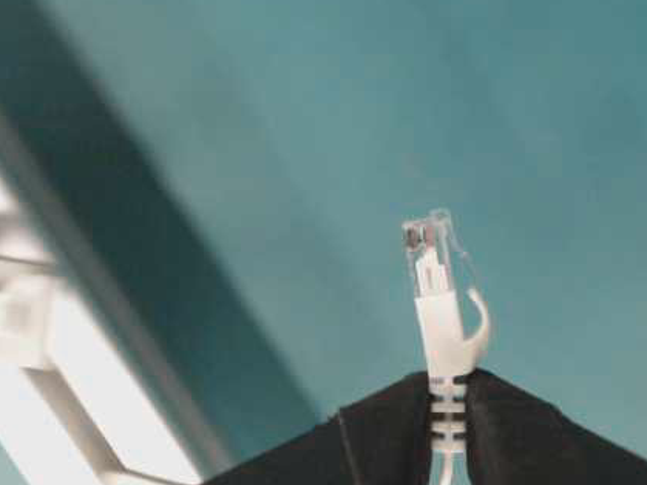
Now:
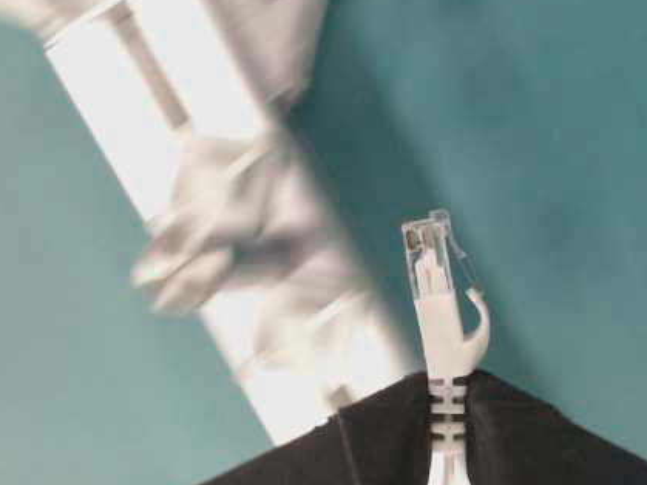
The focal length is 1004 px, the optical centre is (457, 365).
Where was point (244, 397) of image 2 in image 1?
out of view
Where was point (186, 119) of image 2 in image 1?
out of view
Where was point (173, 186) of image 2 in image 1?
out of view
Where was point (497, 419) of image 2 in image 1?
on the gripper
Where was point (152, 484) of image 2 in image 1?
out of view
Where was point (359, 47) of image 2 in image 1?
out of view
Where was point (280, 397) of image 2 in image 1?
out of view
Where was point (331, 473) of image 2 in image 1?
on the gripper
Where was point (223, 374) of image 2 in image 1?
out of view
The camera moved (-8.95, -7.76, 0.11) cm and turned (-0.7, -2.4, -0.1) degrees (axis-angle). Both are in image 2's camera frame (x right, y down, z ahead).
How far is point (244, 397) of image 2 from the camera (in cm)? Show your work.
In image 1: out of view, so can't triangulate
Estimated depth ≈ 23.0 cm
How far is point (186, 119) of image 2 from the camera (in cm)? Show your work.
In image 1: out of view, so can't triangulate
Estimated depth ≈ 19.2 cm
